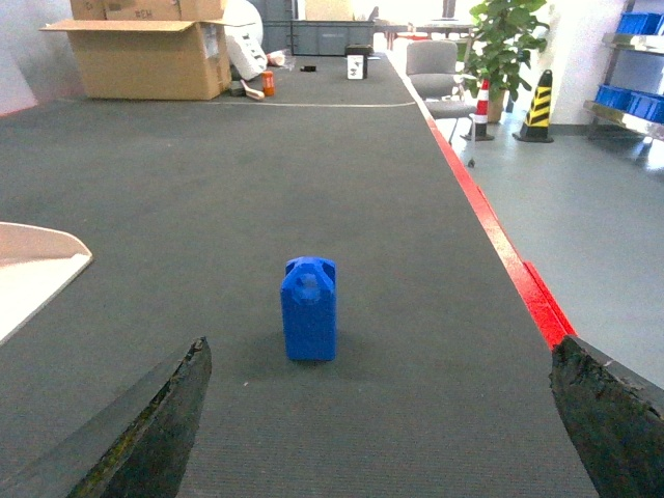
> Let me check the distance from the tray at x=36, y=265 to the point at x=469, y=412. Reply in plain English.
Straight line: 21.1 inches.
> Please report the distance between the lens and the tray at x=36, y=265. Reply in plain English.
I'd estimate 20.5 inches.
> Which is the more distant of the point at x=204, y=280 and the point at x=469, y=412? Reply in plain English.
The point at x=204, y=280 lies farther out.
> Between the point at x=604, y=403 and the point at x=82, y=346, what's closest to the camera? Reply in plain English.
The nearer one is the point at x=604, y=403.
> Figure out whether the point at x=147, y=130 or the point at x=474, y=381 is nearer the camera. Reply in plain English.
The point at x=474, y=381 is nearer.
> need distance the point at x=245, y=376 to the point at x=204, y=280
Reply in plain English.
Just about 6.9 inches.
> How far is the point at x=604, y=403 to the point at x=474, y=381? Reply in plain English.
About 12.1 inches apart.
> Where along the depth axis is the point at x=245, y=376, counting from the camera? Reply in plain English.
14.6 inches from the camera.
